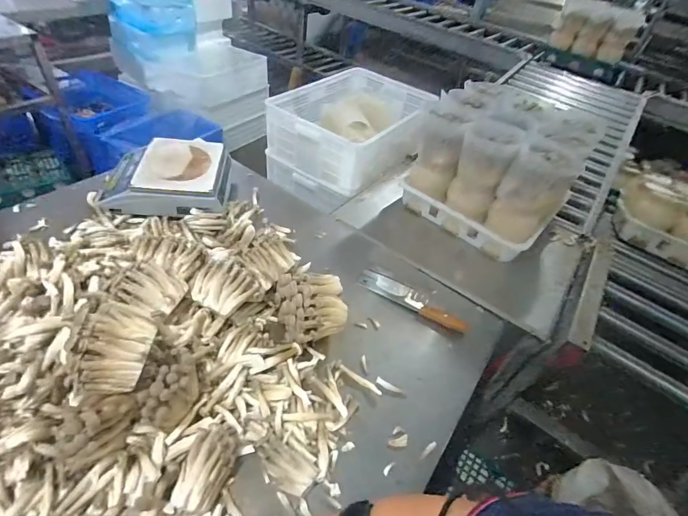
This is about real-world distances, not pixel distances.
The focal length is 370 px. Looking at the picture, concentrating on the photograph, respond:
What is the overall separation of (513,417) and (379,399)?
3.025ft

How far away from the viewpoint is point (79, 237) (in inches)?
35.07

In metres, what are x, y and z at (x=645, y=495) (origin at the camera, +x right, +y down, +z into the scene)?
(0.840, 0.664, 1.045)

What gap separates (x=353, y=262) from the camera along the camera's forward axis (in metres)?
1.033

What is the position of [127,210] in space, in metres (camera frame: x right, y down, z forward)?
(-0.573, -0.126, 0.993)

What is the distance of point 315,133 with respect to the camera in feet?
4.081

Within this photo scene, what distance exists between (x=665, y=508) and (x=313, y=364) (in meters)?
1.099

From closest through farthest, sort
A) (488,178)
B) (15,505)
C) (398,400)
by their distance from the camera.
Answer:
(15,505) → (398,400) → (488,178)

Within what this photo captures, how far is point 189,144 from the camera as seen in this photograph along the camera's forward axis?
1.100 metres

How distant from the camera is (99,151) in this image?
212.1 cm

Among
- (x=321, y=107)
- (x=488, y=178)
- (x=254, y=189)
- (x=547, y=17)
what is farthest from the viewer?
(x=547, y=17)

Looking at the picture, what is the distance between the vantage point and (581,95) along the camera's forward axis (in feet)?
7.024

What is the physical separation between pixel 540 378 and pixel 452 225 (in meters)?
0.591

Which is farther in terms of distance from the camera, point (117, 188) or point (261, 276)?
point (117, 188)

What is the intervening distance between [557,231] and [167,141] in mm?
1256

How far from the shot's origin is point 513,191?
992 millimetres

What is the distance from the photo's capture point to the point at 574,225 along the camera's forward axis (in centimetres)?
132.4

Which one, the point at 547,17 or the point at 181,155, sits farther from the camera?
the point at 547,17

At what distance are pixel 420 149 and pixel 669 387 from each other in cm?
92.5

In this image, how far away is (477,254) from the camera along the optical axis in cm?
116.9

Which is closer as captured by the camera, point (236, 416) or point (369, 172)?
point (236, 416)

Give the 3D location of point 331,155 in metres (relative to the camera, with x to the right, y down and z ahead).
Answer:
(-0.042, -0.348, 1.264)

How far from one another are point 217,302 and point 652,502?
1286 mm
